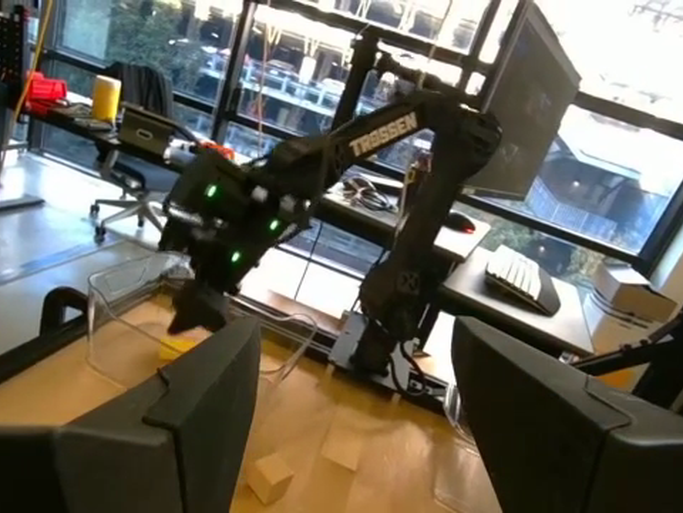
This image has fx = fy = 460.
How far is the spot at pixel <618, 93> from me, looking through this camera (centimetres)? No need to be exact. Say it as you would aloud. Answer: Three hundred fifteen centimetres
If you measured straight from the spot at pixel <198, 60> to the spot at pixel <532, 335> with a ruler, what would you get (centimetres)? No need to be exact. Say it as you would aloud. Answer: Three hundred thirty-four centimetres
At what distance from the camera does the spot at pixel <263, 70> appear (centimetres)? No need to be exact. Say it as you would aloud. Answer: Three hundred forty-two centimetres
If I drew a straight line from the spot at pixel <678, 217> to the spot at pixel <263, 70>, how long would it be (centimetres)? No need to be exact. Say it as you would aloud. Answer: Three hundred eight centimetres
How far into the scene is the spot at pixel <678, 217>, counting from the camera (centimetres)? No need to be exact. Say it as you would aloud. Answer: Three hundred twenty-four centimetres
